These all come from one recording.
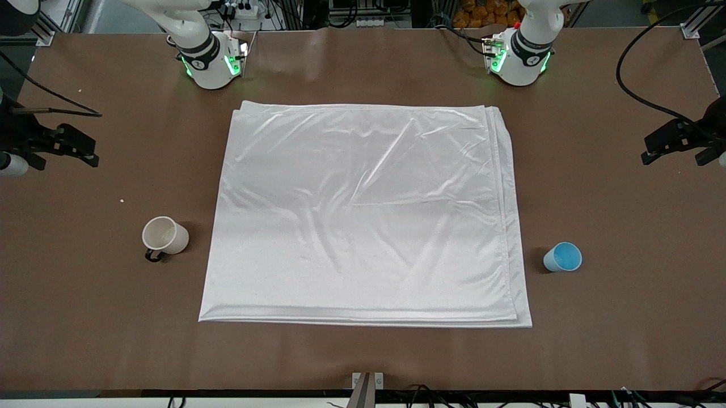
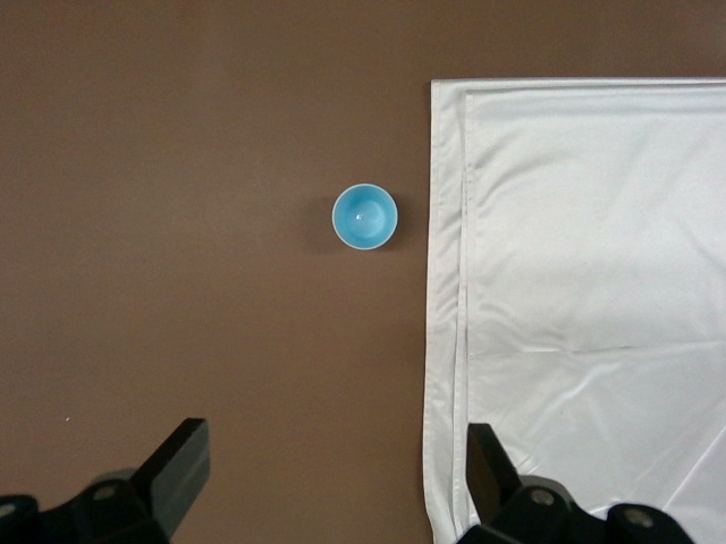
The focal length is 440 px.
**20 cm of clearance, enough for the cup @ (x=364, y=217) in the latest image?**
yep

